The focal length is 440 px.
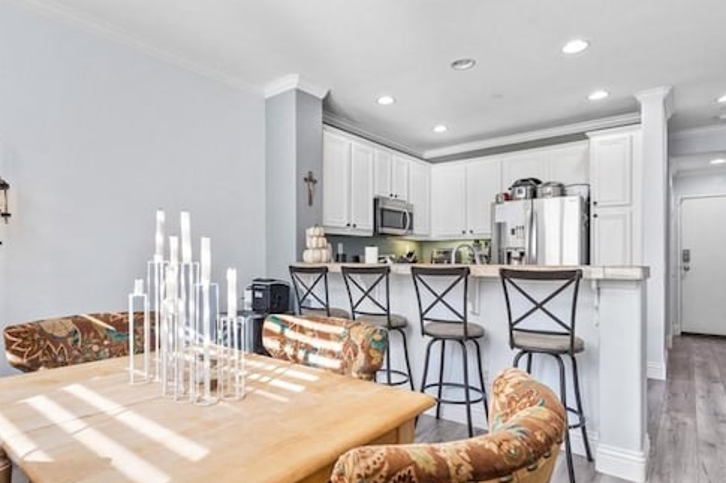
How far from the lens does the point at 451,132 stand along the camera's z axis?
17.9 ft

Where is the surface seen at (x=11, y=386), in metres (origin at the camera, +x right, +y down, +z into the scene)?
(-1.12, 0.46, 1.31)

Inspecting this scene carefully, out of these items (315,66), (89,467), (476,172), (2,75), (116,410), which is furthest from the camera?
(476,172)

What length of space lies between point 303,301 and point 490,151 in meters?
3.55

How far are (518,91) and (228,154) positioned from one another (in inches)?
106

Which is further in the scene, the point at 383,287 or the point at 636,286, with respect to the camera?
the point at 383,287

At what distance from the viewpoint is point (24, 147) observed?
8.10 feet

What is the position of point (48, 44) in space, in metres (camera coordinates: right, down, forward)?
(-1.93, -1.21, 2.61)

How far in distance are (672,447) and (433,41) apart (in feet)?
9.97

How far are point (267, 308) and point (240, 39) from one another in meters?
1.99

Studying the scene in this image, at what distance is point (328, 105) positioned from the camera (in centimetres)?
445

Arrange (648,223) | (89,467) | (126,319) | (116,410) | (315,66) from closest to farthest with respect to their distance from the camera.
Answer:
1. (89,467)
2. (116,410)
3. (126,319)
4. (315,66)
5. (648,223)

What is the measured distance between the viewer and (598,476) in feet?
7.70

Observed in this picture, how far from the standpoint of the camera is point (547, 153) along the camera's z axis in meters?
5.25

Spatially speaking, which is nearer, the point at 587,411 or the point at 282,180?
the point at 587,411

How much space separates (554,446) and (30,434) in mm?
1119

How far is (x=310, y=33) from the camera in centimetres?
305

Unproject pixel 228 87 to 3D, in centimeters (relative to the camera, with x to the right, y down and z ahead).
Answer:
(-115, -130, 370)

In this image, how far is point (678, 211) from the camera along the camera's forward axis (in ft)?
23.3

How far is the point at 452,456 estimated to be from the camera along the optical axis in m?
0.59

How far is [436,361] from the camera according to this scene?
311 centimetres

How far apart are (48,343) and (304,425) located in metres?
1.28
